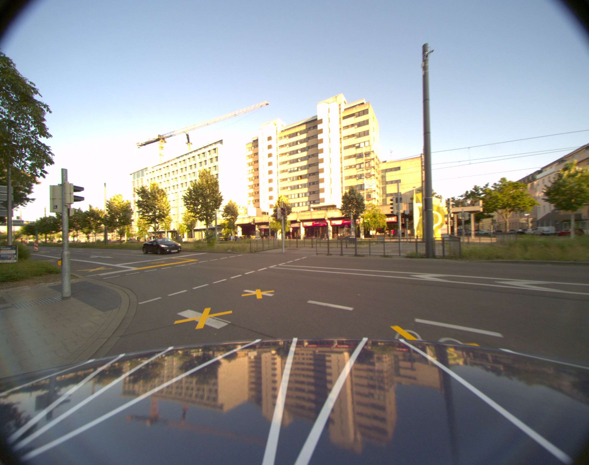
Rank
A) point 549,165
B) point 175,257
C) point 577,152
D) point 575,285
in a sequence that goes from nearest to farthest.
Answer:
1. point 575,285
2. point 175,257
3. point 577,152
4. point 549,165

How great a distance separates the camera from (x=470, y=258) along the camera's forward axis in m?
9.33

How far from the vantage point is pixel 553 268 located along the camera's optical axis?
706 centimetres

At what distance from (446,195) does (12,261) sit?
5483cm

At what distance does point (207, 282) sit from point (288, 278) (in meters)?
2.88

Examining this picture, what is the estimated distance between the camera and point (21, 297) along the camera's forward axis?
20.6 feet

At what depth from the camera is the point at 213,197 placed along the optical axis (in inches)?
736

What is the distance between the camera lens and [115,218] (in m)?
30.2

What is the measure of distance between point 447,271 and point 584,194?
1811 centimetres

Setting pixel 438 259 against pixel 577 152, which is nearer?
pixel 438 259

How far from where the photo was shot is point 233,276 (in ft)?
26.6

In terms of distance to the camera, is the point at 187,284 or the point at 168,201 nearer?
the point at 187,284

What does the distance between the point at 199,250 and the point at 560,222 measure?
72711mm

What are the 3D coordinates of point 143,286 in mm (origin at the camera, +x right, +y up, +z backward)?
(-5371, -1803, -7278)

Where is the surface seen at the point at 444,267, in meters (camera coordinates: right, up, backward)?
(5.86, -1.28, -8.16)

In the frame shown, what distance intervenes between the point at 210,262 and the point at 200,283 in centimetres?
517

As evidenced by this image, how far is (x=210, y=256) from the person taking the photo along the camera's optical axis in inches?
602

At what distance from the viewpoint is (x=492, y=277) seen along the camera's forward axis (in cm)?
637

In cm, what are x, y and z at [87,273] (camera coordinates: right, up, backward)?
(-1008, -188, -1003)

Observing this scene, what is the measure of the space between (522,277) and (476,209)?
35.5 m

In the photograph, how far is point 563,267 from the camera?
697 centimetres

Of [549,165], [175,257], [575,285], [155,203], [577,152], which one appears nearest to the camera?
[575,285]

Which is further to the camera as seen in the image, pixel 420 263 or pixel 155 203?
pixel 155 203
